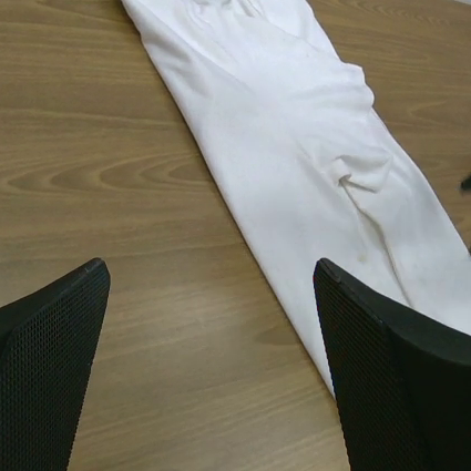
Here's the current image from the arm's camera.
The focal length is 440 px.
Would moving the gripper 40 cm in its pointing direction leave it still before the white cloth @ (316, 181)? no
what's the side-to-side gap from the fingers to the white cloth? 9.1 cm to the right
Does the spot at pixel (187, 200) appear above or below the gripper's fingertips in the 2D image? above
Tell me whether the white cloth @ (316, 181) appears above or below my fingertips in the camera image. above
